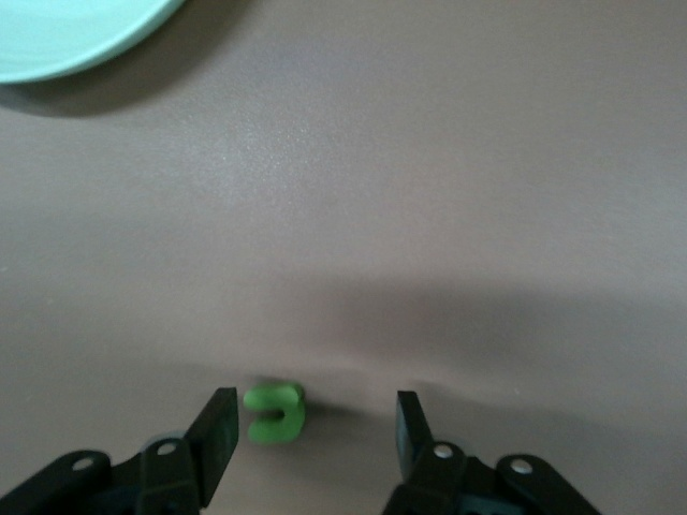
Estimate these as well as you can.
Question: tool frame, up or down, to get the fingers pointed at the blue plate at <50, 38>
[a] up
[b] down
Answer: [a]

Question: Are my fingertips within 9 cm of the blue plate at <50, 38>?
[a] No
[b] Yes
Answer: [a]

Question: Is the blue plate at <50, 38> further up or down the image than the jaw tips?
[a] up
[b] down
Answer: [a]

